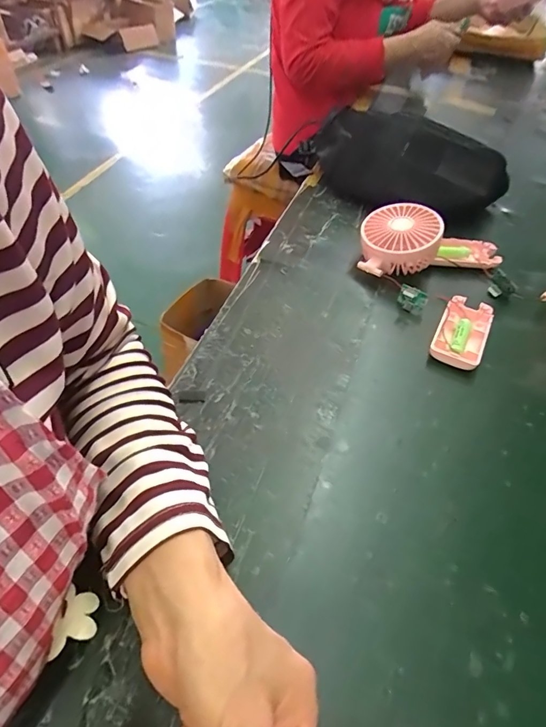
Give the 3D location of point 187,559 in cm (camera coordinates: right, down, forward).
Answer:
(-4.3, 9.8, 21.3)

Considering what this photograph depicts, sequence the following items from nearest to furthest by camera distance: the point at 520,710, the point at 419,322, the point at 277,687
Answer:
the point at 277,687 → the point at 520,710 → the point at 419,322

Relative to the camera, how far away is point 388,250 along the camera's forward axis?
0.466 m

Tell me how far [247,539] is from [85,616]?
10.7 centimetres

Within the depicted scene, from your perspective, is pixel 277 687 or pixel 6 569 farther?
pixel 277 687

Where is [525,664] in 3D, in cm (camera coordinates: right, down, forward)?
(15.1, 18.1, 25.8)

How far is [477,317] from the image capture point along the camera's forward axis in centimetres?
44.6

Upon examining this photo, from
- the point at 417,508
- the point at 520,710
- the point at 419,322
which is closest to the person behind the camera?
the point at 520,710

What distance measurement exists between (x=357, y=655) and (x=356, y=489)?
0.347 feet

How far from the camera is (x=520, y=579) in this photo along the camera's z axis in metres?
0.290

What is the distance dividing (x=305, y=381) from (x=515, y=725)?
10.31 inches

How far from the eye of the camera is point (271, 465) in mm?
338

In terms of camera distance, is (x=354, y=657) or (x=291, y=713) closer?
(x=291, y=713)

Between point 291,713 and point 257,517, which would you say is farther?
point 257,517

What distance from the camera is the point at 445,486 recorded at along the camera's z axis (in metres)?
0.332

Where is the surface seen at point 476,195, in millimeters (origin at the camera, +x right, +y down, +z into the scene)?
(265, -218, 559)

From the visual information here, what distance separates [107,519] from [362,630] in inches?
6.68

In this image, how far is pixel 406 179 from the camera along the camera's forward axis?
1.905 ft

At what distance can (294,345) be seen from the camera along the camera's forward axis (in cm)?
42.5

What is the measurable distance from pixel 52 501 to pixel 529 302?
1.638 ft

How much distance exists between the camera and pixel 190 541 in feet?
0.723

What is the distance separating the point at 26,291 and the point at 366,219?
15.78 inches

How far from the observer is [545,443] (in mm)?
356
